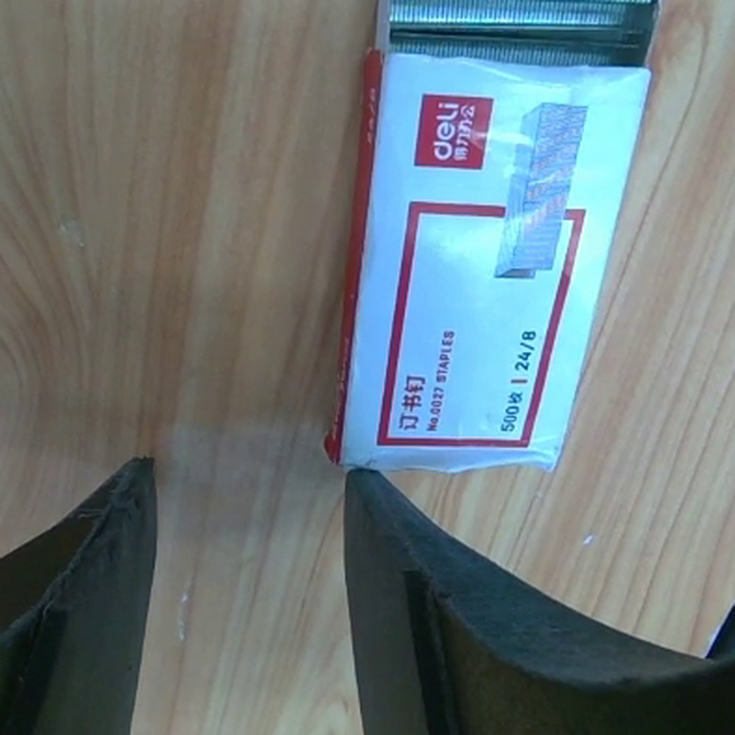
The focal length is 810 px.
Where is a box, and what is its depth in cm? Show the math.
Location: (467, 286)
Edges: (464, 471), (508, 64)
Apparent span = √((508 − 464)² + (471 − 64)²) = 409 px
Real span ≈ 6.6 cm
Distance from the camera = focal length × real span / apparent span = 810 × 6.6 / 409 = 13.1 cm
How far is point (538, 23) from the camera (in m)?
0.110
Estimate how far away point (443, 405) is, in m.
0.135
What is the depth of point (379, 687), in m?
0.108
